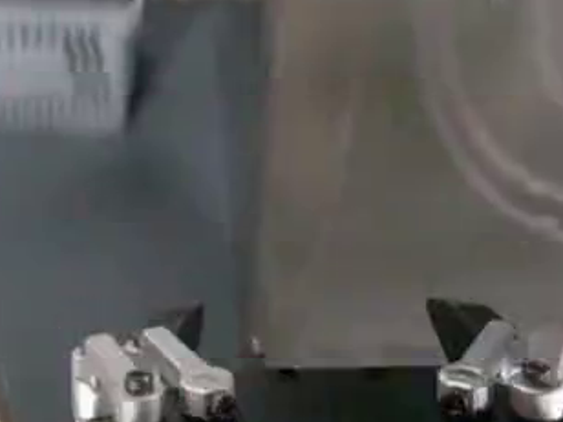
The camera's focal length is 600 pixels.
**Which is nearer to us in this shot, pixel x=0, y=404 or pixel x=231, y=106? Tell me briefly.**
Closer: pixel x=0, y=404

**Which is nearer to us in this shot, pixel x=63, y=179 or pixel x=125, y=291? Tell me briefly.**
Closer: pixel x=125, y=291

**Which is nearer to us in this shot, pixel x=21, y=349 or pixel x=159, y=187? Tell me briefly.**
Closer: pixel x=21, y=349

